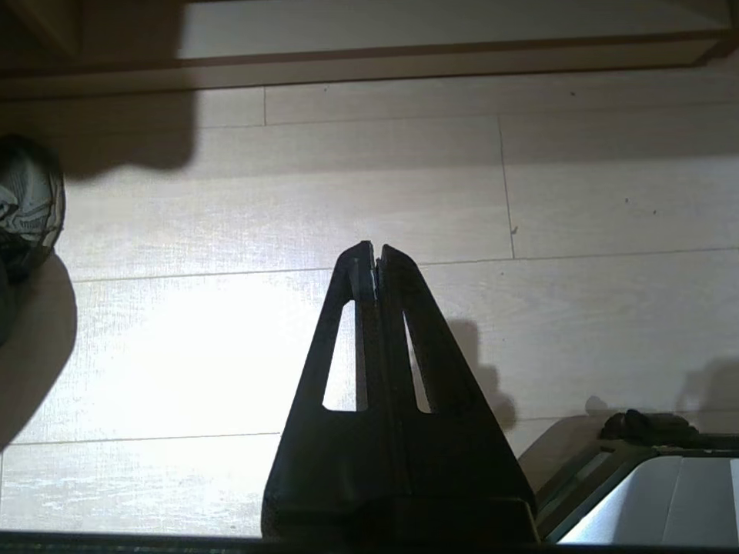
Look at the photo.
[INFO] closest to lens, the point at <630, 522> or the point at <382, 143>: the point at <630, 522>
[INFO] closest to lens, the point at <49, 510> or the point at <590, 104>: the point at <49, 510>
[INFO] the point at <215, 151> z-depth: 0.658m
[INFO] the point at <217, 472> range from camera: 0.594m
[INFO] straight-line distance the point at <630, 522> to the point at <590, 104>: 0.538m
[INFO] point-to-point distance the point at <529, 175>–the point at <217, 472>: 0.549m
